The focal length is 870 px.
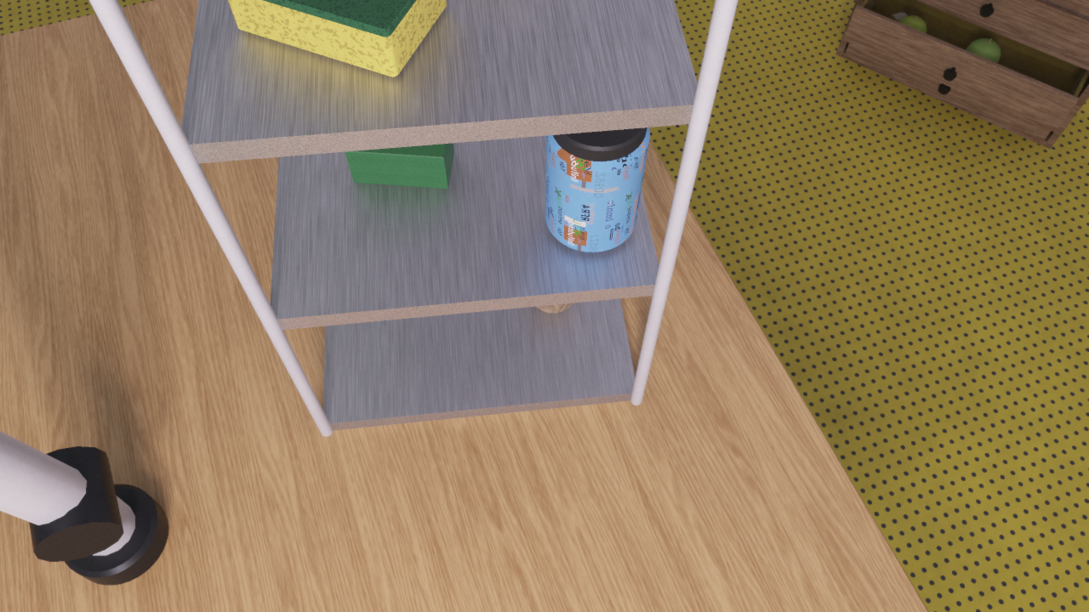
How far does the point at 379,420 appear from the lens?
844 millimetres

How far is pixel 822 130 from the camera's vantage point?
6.731ft

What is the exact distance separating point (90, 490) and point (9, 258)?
1.305 feet

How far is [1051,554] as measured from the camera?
5.038 feet

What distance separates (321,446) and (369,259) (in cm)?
23.8

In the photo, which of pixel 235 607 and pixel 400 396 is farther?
pixel 400 396

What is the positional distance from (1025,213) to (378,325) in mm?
1623

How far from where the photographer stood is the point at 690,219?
3.244 ft

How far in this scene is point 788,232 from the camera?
189.7 cm

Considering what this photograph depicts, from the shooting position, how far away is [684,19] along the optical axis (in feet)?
7.375

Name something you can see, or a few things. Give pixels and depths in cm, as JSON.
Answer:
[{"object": "jar", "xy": [595, 186], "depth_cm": 62.6}]

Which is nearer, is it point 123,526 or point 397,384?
point 123,526

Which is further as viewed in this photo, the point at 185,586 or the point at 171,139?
the point at 185,586

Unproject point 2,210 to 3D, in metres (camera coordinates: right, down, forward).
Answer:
(-0.614, -0.108, 0.989)

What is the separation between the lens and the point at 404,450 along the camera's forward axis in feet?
2.761

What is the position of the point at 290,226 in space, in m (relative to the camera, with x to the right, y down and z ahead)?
(-0.208, -0.065, 0.715)

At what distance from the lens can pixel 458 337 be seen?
88.8 centimetres

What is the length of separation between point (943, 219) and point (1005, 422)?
48.2 centimetres
